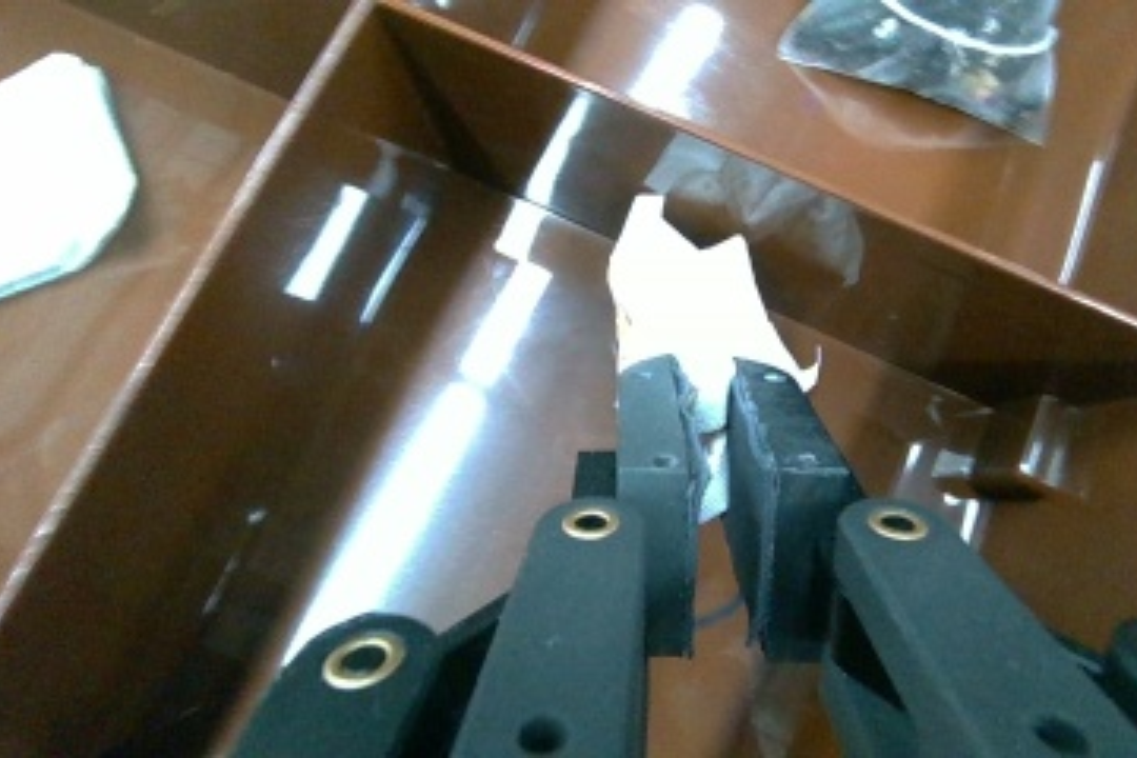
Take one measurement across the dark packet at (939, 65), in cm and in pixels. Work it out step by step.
Real size: about 5.2 cm
Endpoints: (781, 54), (1052, 73)
Apparent size = sqrt((1052 - 781)^2 + (73 - 54)^2) = 272 px
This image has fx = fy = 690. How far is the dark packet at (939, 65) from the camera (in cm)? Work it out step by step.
Depth = focal length * real size / apparent size = 690 * 5.2 / 272 = 13.2 cm
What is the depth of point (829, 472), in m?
0.075
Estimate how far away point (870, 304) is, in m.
0.112
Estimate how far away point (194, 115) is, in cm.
13.8
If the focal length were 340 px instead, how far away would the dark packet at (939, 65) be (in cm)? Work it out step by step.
Depth = focal length * real size / apparent size = 340 * 5.2 / 272 = 6.5 cm
